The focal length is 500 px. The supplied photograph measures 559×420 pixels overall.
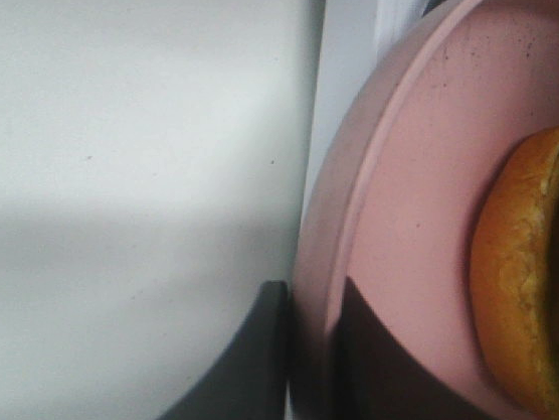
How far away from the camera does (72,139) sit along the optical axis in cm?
16.3

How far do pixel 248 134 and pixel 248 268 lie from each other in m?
0.053

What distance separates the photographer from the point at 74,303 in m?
0.170

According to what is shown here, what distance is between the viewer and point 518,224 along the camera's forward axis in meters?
0.157

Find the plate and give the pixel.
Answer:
(426, 164)

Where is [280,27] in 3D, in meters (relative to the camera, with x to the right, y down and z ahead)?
(0.000, -0.072, 0.196)

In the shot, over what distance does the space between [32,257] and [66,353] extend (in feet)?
0.113

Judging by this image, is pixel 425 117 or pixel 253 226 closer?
pixel 425 117

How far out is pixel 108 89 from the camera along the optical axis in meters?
0.167

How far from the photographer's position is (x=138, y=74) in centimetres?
17.1

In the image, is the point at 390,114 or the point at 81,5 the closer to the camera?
the point at 390,114

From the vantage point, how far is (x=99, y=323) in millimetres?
175

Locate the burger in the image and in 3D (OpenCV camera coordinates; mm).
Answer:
(537,276), at (78, 20, 151)

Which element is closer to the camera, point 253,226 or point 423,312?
point 423,312

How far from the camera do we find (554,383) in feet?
0.485

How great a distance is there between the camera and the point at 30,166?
15.8cm

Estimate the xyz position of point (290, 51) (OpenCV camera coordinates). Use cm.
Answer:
(0.4, -6.4, 20.0)

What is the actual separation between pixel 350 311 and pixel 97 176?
0.347 feet

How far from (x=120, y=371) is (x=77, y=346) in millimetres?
18
